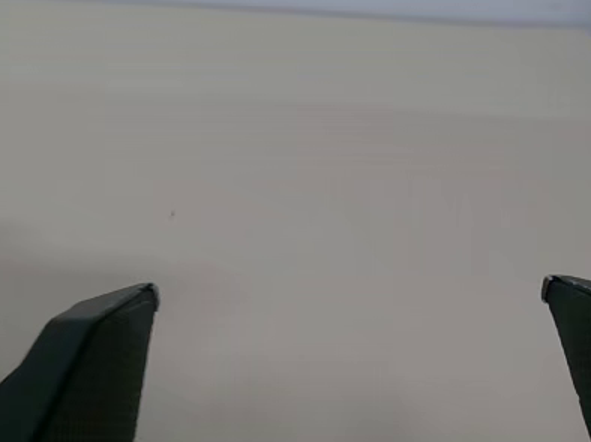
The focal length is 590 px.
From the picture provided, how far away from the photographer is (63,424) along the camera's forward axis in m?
0.064

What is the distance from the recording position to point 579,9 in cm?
55.4

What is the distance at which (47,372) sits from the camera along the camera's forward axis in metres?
0.067

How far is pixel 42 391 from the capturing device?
0.064 meters

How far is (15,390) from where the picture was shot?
0.065 meters

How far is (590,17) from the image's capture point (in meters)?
0.558

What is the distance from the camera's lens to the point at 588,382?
89mm

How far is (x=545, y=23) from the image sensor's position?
56.2cm

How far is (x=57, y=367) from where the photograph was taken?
0.067 m
